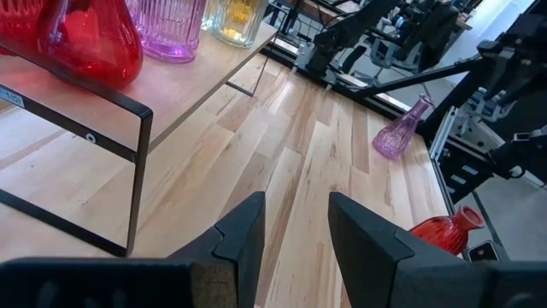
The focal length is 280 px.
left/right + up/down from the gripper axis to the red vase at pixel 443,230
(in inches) Right by 9in, down by 7in.
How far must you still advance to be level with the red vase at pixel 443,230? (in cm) 24cm.
